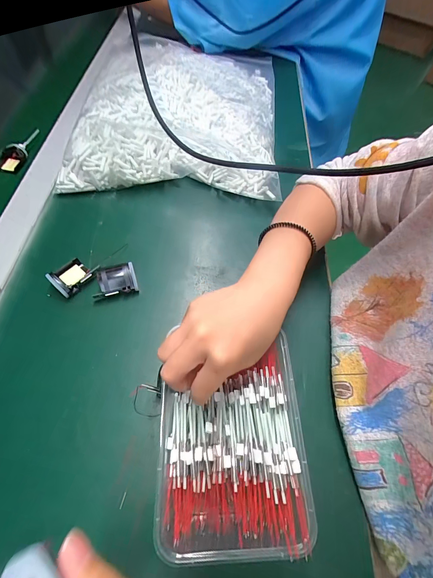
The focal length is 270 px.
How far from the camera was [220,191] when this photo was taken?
0.409m

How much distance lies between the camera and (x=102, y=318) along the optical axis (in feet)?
1.023

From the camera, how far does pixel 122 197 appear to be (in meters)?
0.400

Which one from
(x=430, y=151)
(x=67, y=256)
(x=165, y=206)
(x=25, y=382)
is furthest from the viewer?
(x=165, y=206)

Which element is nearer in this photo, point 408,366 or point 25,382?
point 408,366

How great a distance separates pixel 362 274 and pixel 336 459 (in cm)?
18.6

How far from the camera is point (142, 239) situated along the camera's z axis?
1.204 ft

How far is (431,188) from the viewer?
21.7 centimetres

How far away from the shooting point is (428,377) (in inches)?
8.36

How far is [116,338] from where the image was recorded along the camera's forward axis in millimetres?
303

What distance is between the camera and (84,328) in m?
0.305

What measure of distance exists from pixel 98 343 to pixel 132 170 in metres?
0.249

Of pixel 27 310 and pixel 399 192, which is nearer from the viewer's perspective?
pixel 399 192

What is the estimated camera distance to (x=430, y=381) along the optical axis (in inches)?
8.31

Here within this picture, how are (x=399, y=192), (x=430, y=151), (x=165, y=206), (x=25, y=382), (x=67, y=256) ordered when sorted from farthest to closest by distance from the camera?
(x=165, y=206), (x=67, y=256), (x=25, y=382), (x=399, y=192), (x=430, y=151)

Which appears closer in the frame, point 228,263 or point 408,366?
point 408,366

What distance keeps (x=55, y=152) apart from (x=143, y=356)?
339 millimetres

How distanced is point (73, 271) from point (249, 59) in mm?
627

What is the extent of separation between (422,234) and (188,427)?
257 millimetres

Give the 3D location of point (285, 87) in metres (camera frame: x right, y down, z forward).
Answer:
(0.148, -0.431, 0.580)

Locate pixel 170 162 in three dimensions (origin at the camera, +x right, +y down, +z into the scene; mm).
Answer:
(-70, -191, 409)

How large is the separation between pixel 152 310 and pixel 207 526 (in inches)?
8.09

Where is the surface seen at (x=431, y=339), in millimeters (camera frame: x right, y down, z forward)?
(167, 39, 210)
